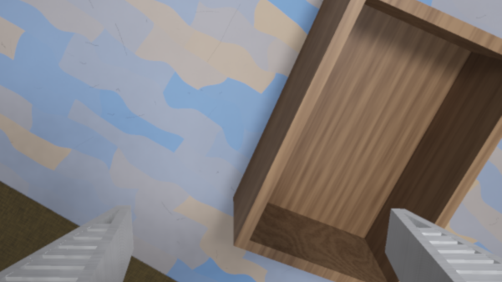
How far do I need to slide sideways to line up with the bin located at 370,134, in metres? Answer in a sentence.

The left-right offset of the bin located at 370,134 with respect to the end effector is 0.083 m right.

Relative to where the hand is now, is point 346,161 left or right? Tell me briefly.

Measured against the claw, point 346,161 lies right.

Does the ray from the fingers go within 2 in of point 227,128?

yes

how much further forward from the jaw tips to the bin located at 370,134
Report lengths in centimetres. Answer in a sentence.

The gripper's remaining advance to be level with the bin located at 370,134 is 14.9 cm.

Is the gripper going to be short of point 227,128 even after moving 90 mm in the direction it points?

yes

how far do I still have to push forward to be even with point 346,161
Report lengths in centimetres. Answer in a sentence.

In the gripper's forward direction, the gap from the tips to point 346,161 measures 14.9 cm.

